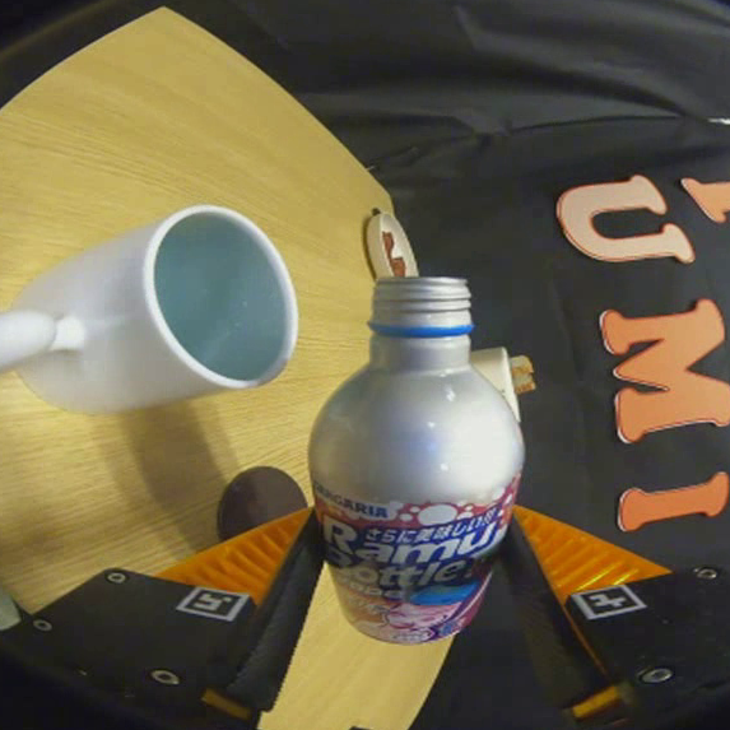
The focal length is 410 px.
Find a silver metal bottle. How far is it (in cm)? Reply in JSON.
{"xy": [415, 452], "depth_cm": 9.9}
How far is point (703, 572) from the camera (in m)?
0.07
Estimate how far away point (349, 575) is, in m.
0.12
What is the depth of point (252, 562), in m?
0.10
